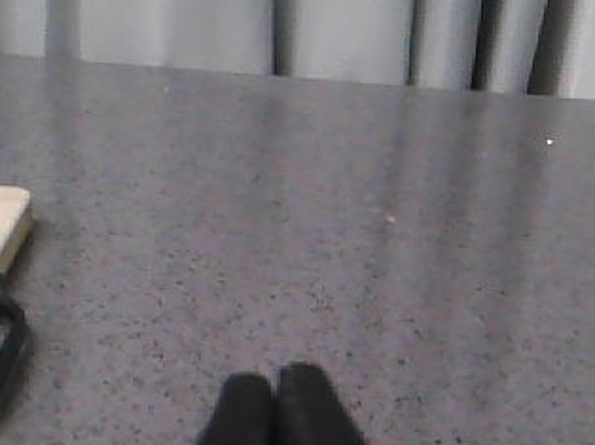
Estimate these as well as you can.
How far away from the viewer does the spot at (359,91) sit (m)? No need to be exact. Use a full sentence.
The estimated depth of the spot at (359,91) from the camera is 0.72 m.
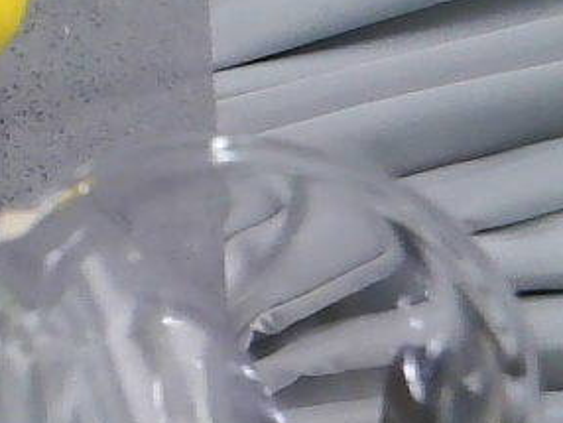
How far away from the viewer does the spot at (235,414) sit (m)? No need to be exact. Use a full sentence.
The estimated depth of the spot at (235,414) from the camera is 0.12 m.
